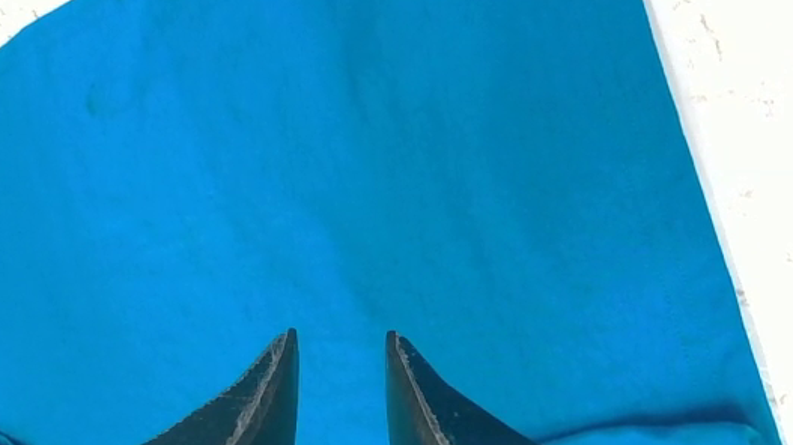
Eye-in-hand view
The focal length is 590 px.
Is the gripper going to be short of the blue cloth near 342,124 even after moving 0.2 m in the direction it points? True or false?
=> False
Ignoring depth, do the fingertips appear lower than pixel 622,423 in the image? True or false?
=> False
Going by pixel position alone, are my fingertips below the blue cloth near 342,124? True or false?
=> True
